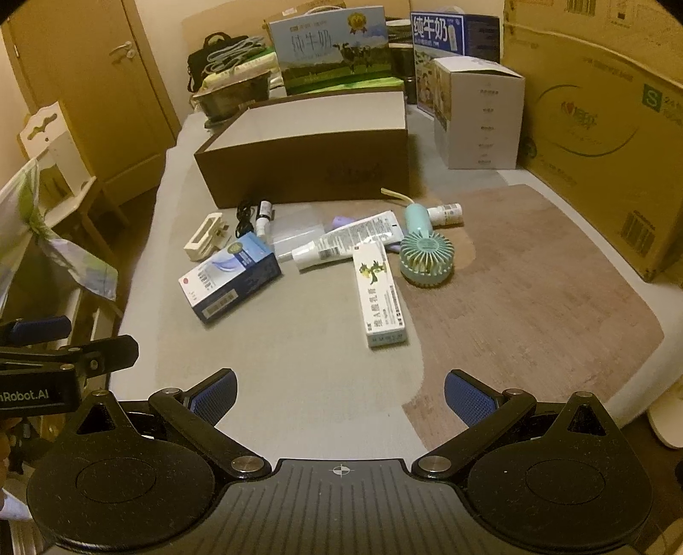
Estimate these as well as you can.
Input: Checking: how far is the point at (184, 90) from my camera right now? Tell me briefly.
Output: About 143.4 cm.
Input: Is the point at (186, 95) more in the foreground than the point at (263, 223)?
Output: nope
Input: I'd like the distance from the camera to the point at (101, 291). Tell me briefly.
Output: The point at (101, 291) sits about 73.7 cm away.
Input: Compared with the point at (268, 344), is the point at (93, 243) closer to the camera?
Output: nope
